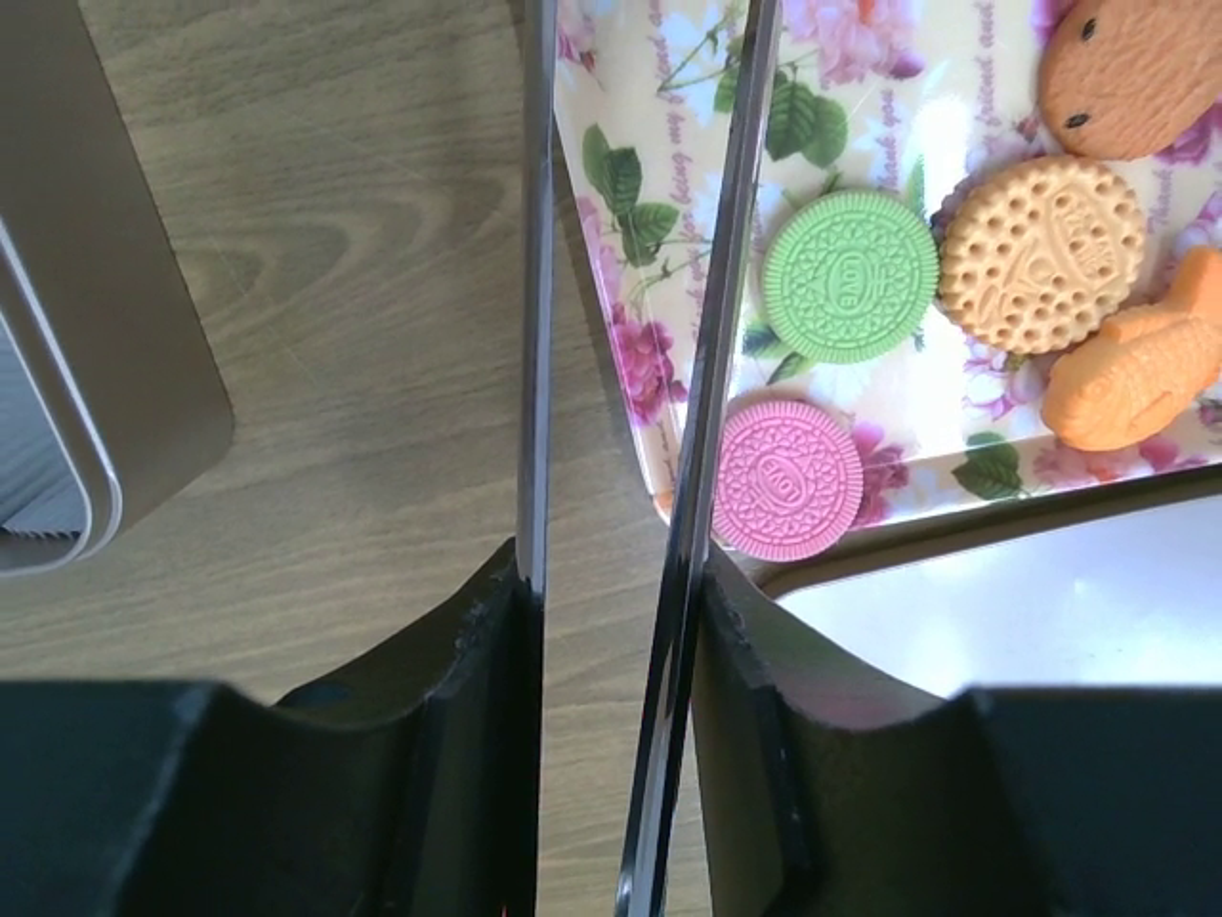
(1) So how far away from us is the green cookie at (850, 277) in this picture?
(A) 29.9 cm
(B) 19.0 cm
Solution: (B) 19.0 cm
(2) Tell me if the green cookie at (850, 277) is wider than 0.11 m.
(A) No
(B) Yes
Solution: (A) No
